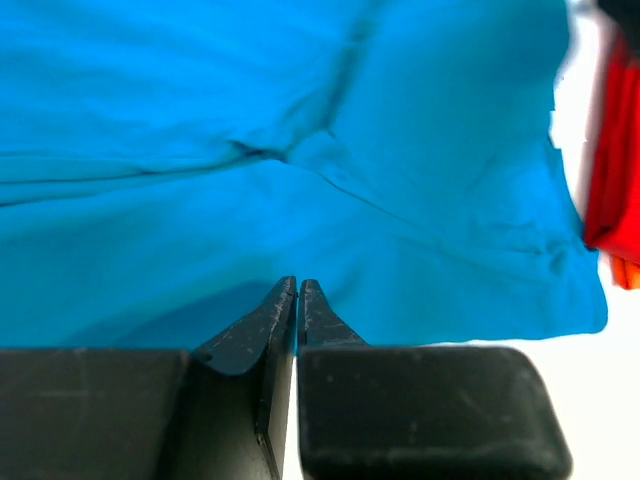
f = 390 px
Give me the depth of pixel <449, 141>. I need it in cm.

23.6 centimeters

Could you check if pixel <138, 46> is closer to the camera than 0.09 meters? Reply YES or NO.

NO

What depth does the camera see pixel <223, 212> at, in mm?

179 millimeters

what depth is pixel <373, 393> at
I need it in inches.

1.3 inches

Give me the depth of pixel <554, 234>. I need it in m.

0.270 meters

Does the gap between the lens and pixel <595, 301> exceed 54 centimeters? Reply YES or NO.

NO

